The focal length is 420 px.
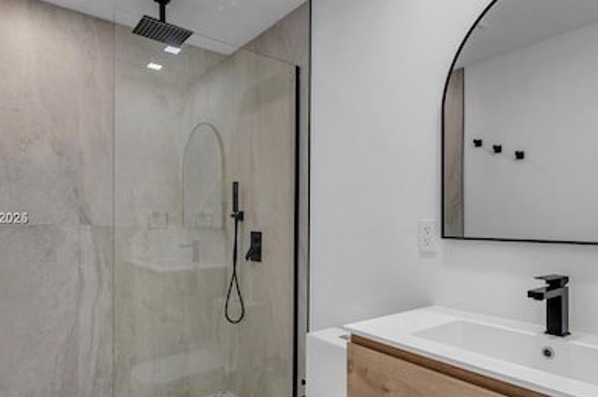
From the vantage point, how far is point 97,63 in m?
2.62

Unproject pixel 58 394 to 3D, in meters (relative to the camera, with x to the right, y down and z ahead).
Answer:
(-1.33, 1.10, 2.39)

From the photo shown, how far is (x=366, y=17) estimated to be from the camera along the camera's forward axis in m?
1.97

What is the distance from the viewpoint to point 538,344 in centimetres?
117

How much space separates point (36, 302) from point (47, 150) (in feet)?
2.75

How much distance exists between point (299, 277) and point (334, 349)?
66 cm

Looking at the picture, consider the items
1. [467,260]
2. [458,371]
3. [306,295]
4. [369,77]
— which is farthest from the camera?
[306,295]

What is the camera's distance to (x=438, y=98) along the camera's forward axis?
1622 mm

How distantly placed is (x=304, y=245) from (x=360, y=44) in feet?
3.48

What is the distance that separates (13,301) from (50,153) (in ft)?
2.68

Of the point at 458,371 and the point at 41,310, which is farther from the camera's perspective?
the point at 41,310

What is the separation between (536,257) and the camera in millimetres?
1284

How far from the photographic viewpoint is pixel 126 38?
217 centimetres

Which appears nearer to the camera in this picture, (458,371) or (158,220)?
(458,371)

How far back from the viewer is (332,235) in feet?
6.98

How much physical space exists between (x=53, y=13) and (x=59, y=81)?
0.38 metres

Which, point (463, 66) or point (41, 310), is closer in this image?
point (463, 66)

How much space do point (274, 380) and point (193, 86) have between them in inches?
63.6

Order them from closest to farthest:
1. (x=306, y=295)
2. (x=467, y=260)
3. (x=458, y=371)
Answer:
(x=458, y=371), (x=467, y=260), (x=306, y=295)

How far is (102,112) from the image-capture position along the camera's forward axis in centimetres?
262

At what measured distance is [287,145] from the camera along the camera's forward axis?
7.86 ft

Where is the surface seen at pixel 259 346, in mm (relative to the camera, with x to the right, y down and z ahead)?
(-213, 825, 2327)

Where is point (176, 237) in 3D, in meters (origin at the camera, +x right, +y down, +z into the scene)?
(-0.60, 0.20, 2.15)
